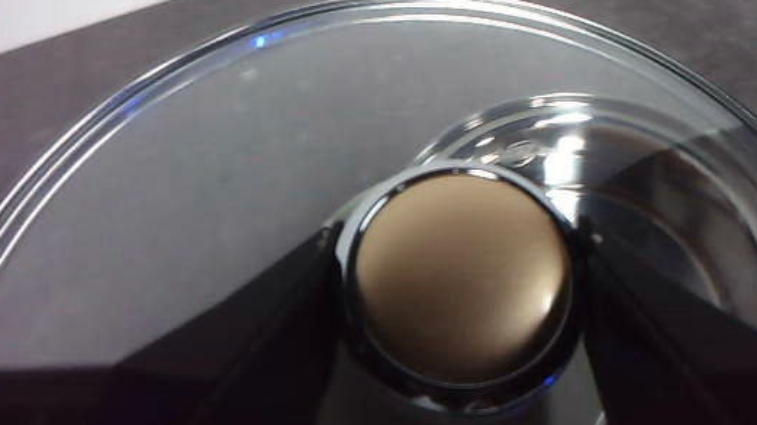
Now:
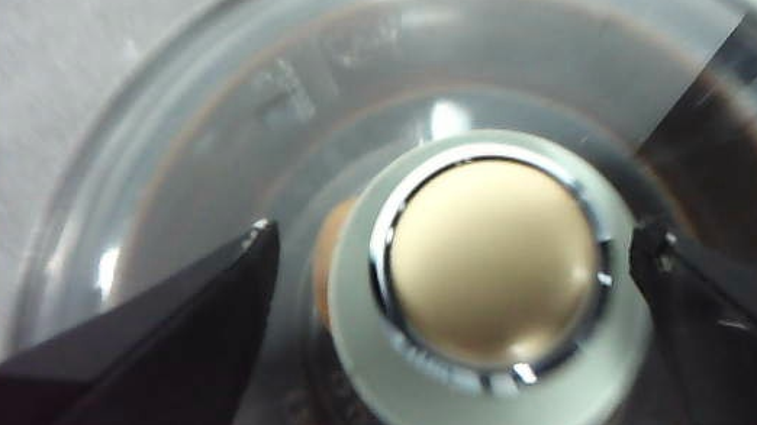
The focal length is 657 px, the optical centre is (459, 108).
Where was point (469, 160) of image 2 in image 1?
moved
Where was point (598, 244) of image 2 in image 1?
moved
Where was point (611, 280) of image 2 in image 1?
moved
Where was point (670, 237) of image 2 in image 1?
on the gripper
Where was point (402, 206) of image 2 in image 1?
moved
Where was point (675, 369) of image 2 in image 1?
on the gripper
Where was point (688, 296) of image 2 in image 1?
on the gripper
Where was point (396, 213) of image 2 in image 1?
moved
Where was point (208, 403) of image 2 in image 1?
on the gripper
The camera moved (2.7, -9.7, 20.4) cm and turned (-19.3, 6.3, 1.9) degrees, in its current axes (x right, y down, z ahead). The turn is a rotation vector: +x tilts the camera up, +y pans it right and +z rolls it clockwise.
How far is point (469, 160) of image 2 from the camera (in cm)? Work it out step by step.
Same point in image 1: it moved, so can't triangulate
Depth by eye ≈ 13.4 cm
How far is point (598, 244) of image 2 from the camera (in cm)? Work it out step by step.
Same point in image 1: it moved, so can't triangulate
Depth by eye ≈ 13.0 cm
